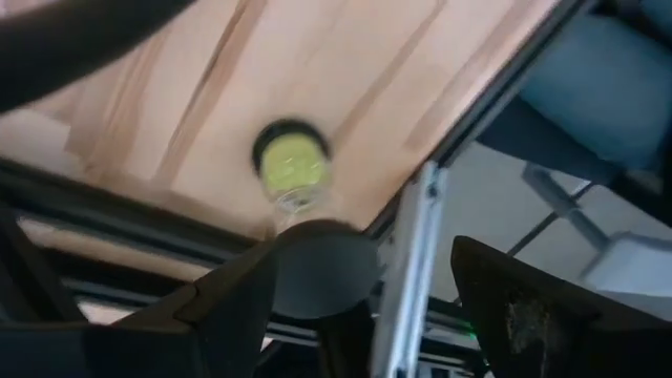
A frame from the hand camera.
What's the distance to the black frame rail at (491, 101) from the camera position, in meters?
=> 0.210
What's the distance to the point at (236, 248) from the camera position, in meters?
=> 0.227
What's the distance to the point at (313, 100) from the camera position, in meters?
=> 0.189
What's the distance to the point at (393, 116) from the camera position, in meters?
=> 0.204
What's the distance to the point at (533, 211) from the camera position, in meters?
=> 1.360
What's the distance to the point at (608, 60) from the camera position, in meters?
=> 0.419
